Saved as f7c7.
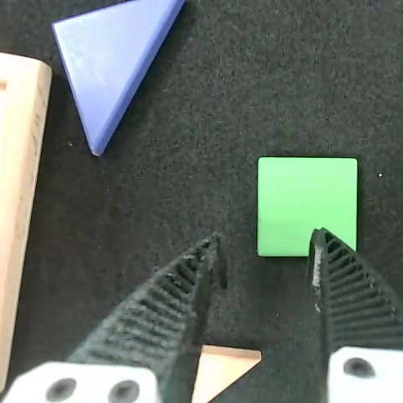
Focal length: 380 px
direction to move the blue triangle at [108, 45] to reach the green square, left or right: right
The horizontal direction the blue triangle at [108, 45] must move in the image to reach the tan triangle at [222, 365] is right.
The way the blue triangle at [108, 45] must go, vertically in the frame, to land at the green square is down.
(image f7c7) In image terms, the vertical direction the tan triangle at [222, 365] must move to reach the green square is up.
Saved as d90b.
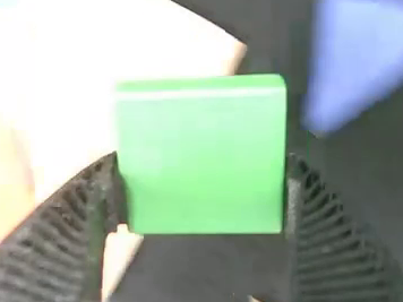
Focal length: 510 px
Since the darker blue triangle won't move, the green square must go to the right in the image to meet it.
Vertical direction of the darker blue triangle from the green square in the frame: up
